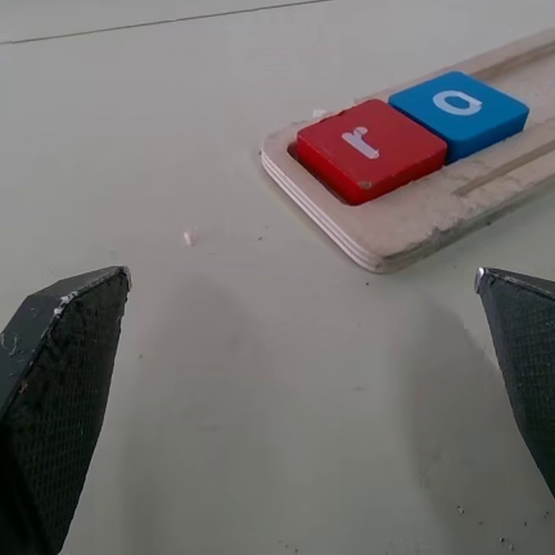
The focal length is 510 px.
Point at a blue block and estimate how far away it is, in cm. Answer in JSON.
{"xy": [470, 114], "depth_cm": 14.5}
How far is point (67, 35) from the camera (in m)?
0.216
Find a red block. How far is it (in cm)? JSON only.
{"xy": [368, 149], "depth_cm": 13.6}
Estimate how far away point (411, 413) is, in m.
0.095
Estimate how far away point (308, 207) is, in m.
0.134
